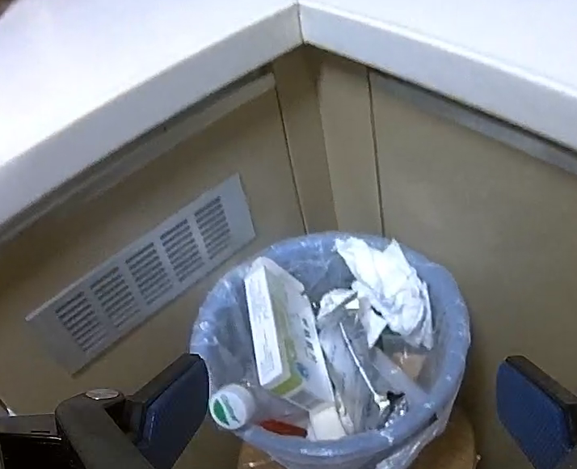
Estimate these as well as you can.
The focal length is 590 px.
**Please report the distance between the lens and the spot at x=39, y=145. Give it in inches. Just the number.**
14.9

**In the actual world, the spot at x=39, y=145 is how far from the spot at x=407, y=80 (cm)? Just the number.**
26.0

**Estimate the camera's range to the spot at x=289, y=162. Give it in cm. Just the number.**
57.6

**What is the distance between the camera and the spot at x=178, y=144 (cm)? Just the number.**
47.9

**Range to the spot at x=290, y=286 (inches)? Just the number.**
22.6

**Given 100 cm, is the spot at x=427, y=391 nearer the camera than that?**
Yes

